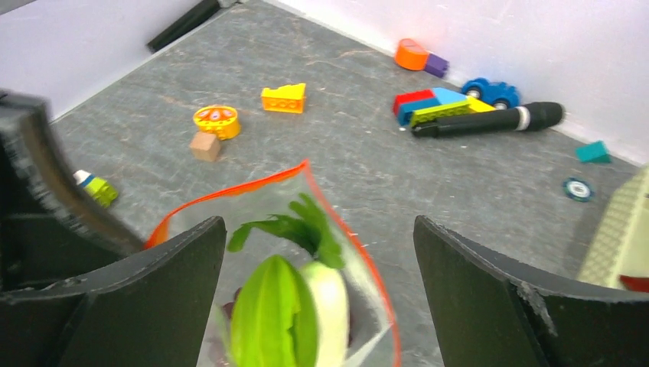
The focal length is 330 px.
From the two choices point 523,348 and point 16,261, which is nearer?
point 523,348

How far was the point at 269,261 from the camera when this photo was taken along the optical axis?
247 mm

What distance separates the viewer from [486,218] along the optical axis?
0.45m

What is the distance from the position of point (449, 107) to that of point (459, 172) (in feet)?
0.35

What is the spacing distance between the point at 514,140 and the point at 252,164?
412 mm

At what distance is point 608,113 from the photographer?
0.50m

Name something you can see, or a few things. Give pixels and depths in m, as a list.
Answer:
- green vegetable (272, 313): 0.226 m
- white radish (327, 294): 0.270 m

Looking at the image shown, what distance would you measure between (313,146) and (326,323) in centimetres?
30.3

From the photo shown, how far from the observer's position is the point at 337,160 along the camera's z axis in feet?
1.63

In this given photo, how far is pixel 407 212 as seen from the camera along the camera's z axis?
17.74 inches

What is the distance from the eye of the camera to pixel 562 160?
1.646ft

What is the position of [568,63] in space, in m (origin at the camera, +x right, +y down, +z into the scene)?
(0.365, -0.180, 0.488)

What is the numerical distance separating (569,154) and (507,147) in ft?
0.32

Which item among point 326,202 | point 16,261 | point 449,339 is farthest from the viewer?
point 326,202

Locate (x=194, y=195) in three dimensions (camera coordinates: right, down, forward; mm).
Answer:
(-180, 15, 463)

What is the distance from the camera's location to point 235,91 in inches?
22.63

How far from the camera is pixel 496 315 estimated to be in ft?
0.26

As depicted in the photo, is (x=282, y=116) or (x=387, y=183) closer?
(x=387, y=183)
